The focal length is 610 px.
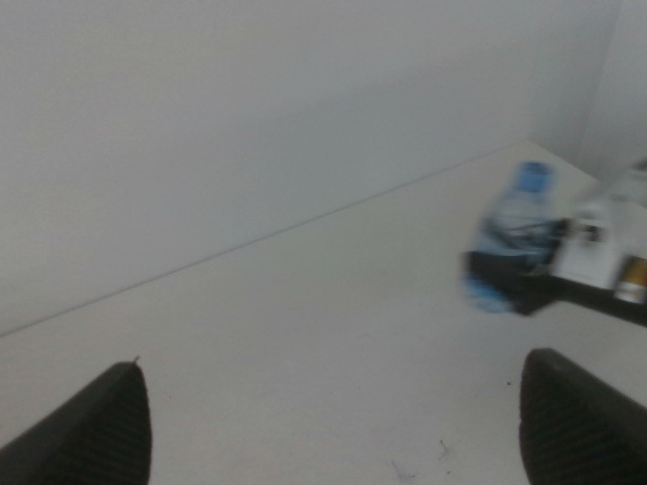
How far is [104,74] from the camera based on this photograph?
567 millimetres

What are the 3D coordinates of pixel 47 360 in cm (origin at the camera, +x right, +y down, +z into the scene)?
(-29.7, 12.7, 66.0)

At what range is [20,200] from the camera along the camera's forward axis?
1.967ft

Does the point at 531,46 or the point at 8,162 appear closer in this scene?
the point at 8,162

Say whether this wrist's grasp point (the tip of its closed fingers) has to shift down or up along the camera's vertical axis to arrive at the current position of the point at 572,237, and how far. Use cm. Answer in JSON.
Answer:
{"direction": "up", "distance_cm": 3.3}

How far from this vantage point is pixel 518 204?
55.7cm

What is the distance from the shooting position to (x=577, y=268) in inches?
20.28

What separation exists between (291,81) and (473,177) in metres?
0.342

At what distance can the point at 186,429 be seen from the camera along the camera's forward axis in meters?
0.588

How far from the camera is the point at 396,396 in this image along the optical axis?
608 millimetres

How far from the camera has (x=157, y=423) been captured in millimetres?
594

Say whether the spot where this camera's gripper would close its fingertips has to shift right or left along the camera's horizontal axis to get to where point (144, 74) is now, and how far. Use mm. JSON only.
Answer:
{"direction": "left", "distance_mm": 175}

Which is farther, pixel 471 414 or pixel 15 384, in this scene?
pixel 15 384

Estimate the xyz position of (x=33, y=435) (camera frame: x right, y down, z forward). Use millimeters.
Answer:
(-41, 27, 86)

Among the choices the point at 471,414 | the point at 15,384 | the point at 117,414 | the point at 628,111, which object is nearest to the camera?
the point at 117,414

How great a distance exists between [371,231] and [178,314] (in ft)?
0.886

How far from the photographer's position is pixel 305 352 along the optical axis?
655 mm

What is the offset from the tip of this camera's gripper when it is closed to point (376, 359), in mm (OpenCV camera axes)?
(53, 94, 527)

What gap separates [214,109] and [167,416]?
319 millimetres

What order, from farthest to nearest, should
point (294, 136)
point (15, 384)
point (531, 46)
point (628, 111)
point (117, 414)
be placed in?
point (628, 111), point (531, 46), point (294, 136), point (15, 384), point (117, 414)

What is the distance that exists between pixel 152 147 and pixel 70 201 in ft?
0.327

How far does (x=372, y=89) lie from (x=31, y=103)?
1.247 ft

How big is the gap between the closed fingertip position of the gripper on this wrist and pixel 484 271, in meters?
0.481

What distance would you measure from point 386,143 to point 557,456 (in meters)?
0.728

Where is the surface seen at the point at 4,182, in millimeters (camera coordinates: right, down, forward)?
(-301, -57, 580)

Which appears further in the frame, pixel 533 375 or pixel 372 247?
pixel 372 247

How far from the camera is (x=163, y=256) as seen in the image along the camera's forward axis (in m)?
0.732
